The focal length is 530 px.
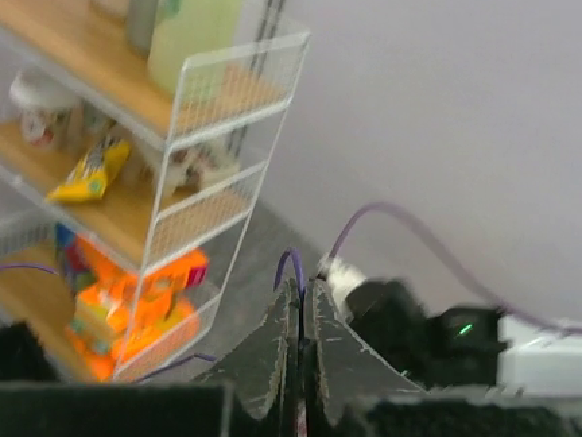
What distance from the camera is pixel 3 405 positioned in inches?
1.33

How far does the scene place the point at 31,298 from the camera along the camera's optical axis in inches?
29.86

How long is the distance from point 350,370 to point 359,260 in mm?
999

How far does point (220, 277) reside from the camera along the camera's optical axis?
92.3cm

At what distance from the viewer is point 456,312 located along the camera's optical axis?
519 millimetres

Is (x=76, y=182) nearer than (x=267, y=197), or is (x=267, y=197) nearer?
(x=76, y=182)

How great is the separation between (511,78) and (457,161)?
6.17 inches

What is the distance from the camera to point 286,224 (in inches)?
43.08

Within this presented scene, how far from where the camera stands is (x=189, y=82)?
480mm

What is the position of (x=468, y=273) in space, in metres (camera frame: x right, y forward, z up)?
(0.315, 0.926, -0.097)

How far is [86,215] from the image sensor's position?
576 millimetres

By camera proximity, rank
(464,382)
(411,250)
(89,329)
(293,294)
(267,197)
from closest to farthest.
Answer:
1. (293,294)
2. (464,382)
3. (89,329)
4. (411,250)
5. (267,197)

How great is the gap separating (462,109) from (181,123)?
1.791 feet

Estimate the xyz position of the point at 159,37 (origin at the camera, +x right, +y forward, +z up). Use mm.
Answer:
(-117, 478, 162)

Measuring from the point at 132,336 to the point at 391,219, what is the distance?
1.701 feet

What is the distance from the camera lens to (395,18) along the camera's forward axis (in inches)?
34.64

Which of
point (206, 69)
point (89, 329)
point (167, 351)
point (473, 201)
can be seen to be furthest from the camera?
point (473, 201)

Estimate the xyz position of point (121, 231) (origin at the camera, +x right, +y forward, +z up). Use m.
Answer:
(-0.180, 0.571, -0.014)

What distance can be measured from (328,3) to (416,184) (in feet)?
1.187

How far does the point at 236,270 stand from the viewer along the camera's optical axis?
0.946 meters

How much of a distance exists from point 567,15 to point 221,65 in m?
0.523

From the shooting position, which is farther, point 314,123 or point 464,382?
point 314,123

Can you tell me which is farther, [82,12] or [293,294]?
[82,12]
